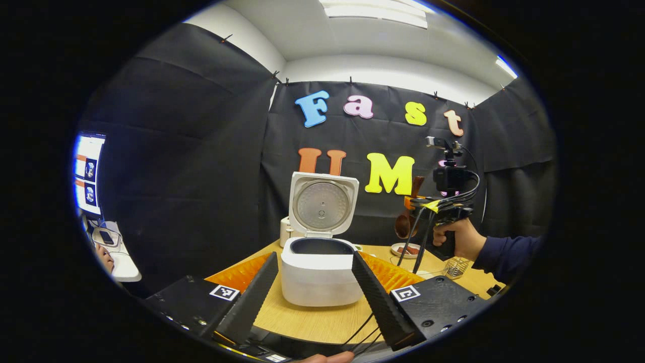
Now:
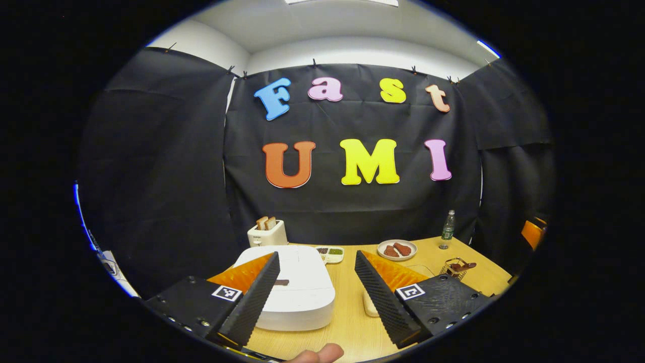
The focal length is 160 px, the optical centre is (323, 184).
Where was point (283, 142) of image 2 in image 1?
[318, 148]
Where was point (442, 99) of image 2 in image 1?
[457, 124]
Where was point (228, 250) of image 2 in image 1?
[251, 241]
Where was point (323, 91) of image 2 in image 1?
[357, 107]
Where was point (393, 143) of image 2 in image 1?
[411, 160]
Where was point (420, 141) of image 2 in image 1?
[434, 161]
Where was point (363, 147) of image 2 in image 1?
[386, 161]
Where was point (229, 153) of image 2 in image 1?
[266, 150]
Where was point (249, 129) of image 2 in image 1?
[288, 132]
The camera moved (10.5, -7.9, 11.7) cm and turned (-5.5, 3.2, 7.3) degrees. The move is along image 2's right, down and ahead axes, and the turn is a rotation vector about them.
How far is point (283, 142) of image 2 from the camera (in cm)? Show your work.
Same point in image 1: (318, 148)
Lens distortion: too large to triangulate
Depth ≈ 90.9 cm
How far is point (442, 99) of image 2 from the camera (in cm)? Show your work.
Same point in image 1: (457, 124)
Lens distortion: too large to triangulate
Depth ≈ 78.2 cm
